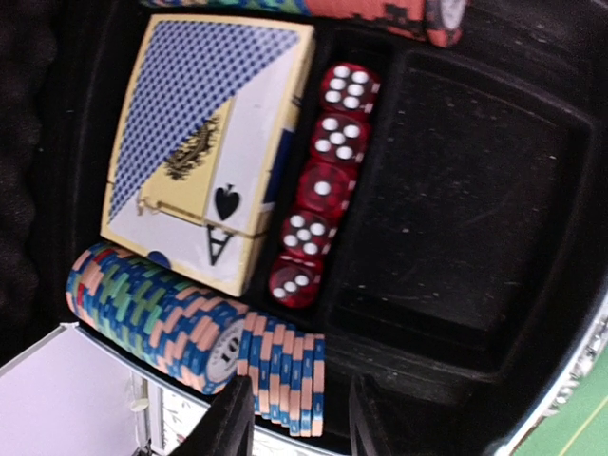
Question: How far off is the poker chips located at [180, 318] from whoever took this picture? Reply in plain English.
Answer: From the viewpoint of this photo, the poker chips located at [180, 318] is 10.4 cm away.

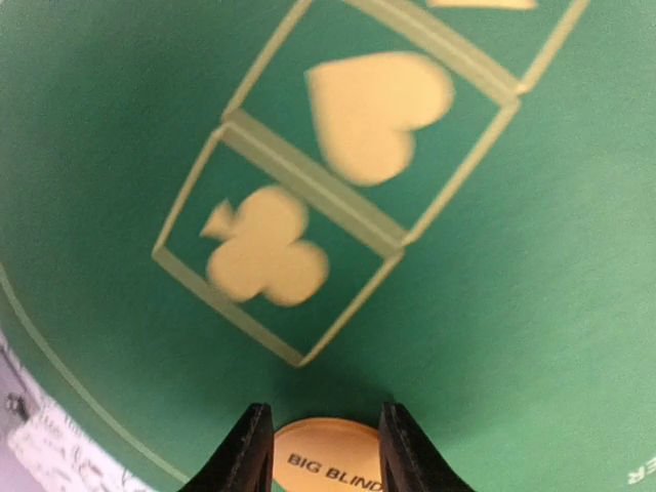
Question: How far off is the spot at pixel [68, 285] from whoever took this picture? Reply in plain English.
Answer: From the viewpoint of this photo, the spot at pixel [68, 285] is 10.8 cm away.

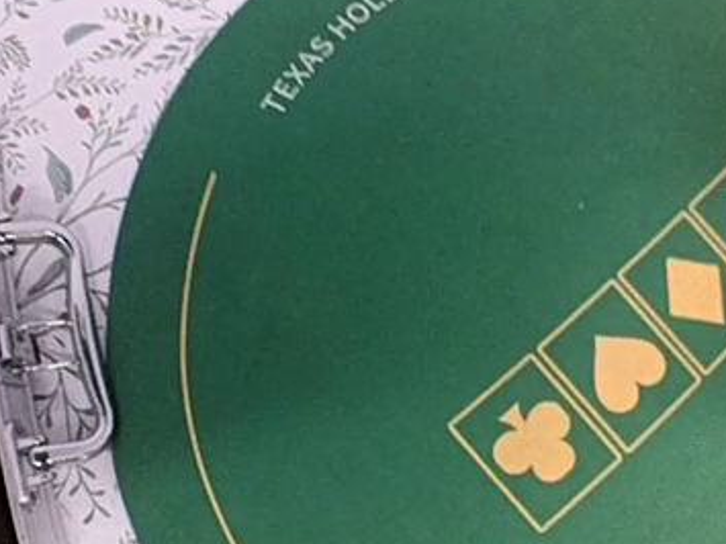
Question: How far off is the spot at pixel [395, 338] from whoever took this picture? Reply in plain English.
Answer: From the viewpoint of this photo, the spot at pixel [395, 338] is 26.9 cm away.

